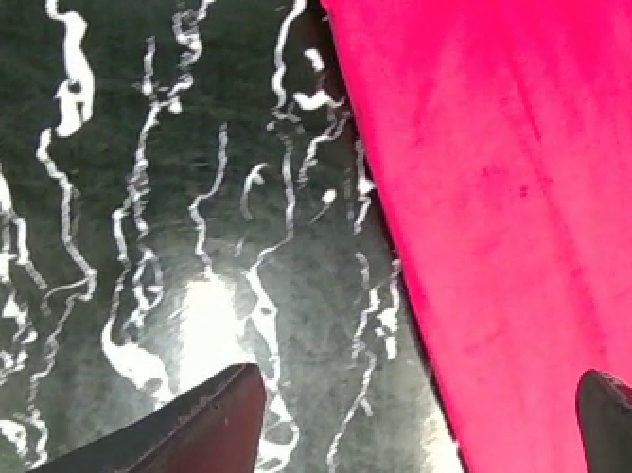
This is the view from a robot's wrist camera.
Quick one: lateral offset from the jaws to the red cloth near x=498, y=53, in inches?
Right by 1.5 in
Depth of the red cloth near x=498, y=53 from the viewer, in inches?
Approximately 16.2 in
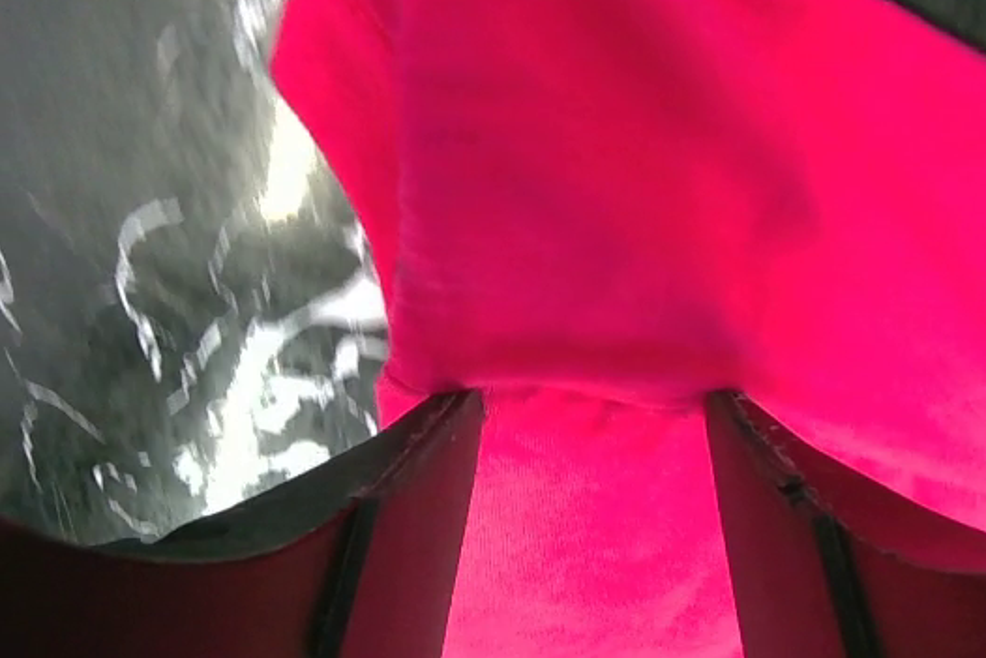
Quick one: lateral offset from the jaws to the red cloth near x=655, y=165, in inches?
Right by 0.4 in
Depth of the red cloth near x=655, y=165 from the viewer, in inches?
Approximately 4.7 in
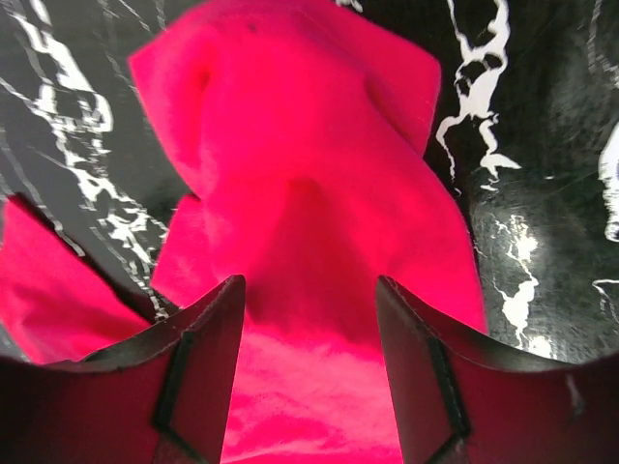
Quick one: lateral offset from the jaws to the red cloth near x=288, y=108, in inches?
Left by 0.3 in
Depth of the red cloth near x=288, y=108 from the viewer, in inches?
Approximately 5.6 in
